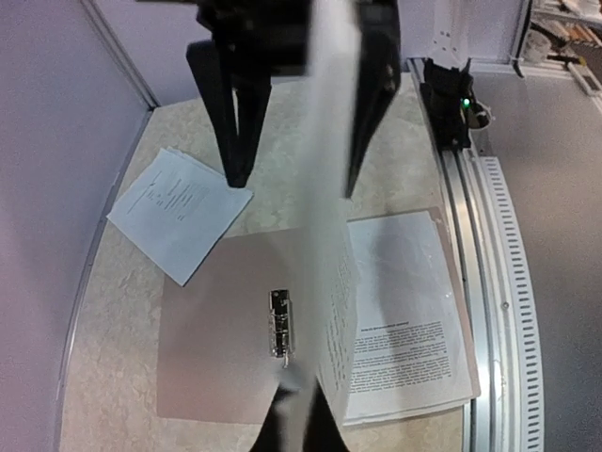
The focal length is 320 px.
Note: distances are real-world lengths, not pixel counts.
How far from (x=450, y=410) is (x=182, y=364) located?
40.7 cm

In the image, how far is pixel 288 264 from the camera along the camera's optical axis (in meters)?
0.51

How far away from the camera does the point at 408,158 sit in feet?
1.84

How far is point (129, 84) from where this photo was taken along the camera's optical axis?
0.77 m

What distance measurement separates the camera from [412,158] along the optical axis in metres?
0.56

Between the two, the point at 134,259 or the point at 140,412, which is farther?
the point at 134,259

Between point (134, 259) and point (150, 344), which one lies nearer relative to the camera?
point (150, 344)

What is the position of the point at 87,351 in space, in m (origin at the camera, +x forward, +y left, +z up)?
(0.495, 0.409, -0.254)

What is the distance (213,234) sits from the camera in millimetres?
562

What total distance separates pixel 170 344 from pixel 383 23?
523 millimetres

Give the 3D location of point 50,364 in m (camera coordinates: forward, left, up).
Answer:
(0.472, 0.506, -0.293)

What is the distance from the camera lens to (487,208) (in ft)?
1.57

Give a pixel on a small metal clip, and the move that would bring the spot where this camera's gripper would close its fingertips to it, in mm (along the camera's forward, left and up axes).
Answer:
(279, 323), offset (369, 28, -100)

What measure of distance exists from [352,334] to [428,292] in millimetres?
127

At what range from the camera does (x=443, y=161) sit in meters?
0.54

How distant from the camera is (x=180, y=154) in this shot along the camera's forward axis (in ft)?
2.27

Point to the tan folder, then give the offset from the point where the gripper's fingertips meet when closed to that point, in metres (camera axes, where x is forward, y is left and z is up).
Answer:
[216,348], offset (0.366, 0.127, -0.145)

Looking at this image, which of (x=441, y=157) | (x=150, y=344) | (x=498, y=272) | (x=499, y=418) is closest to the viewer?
(x=499, y=418)

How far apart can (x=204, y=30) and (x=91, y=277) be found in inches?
24.80
